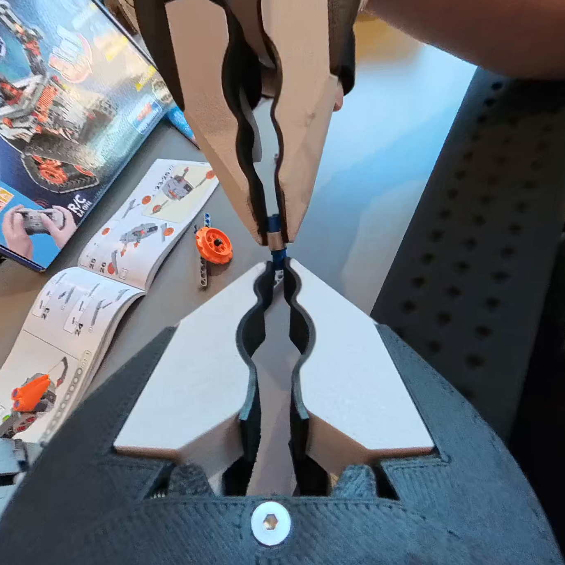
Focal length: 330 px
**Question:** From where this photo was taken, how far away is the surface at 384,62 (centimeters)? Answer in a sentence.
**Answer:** From the lens, the surface at 384,62 is about 41.9cm away.

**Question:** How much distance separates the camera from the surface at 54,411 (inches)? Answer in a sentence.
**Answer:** In this image, the depth of the surface at 54,411 is roughly 11.9in.

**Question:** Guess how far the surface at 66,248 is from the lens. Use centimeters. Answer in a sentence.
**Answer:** The surface at 66,248 sits 43.2cm from the camera.

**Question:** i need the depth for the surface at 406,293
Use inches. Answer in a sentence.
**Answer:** The distance between the lens and the surface at 406,293 is 9.5in.

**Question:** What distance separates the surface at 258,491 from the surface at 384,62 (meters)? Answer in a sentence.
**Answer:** Taking depth into account, the surface at 258,491 and the surface at 384,62 are 0.480m apart.

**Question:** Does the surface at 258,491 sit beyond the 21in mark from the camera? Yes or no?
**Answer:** No.

